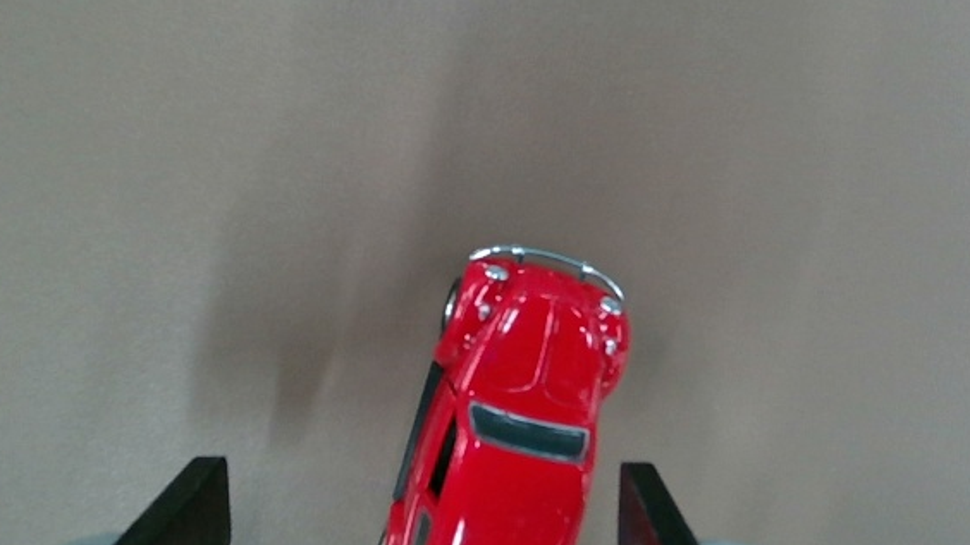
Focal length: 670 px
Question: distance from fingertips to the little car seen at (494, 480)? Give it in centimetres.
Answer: 3 centimetres

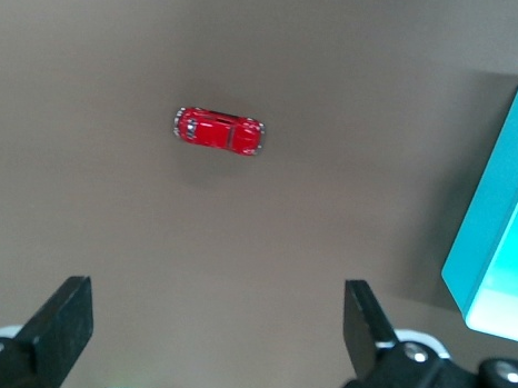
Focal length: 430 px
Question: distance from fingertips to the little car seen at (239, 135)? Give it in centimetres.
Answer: 36 centimetres

